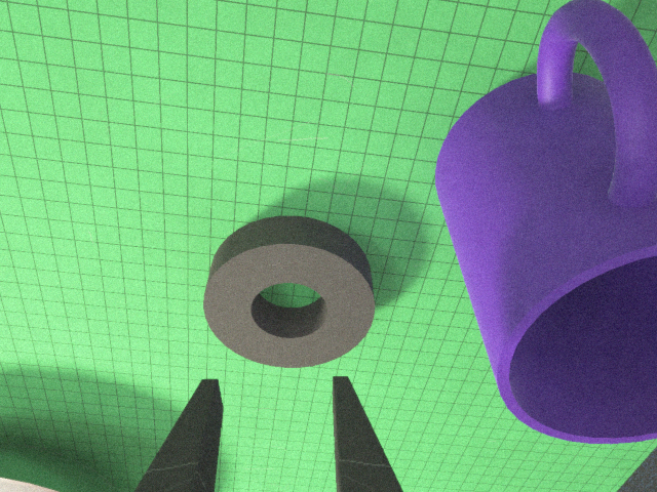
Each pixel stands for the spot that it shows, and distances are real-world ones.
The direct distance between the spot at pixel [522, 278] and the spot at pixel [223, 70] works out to 12 cm.
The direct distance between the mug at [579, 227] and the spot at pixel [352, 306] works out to 12 cm.
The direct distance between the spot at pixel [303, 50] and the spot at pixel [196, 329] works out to 14 cm.
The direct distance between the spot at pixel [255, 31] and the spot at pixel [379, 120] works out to 5 cm.
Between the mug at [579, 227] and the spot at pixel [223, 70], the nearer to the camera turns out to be the mug at [579, 227].
